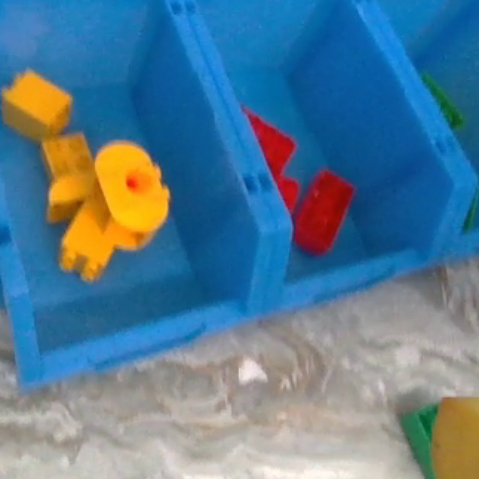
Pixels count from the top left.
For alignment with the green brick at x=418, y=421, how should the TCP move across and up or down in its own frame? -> 6.3 inches to the right / 9.2 inches down.
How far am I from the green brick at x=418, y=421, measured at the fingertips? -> 14.5 inches.
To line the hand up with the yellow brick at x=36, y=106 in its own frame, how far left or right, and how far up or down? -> 4.4 inches to the left / 1.5 inches down.
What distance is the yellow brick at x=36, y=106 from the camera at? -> 16.3 inches.
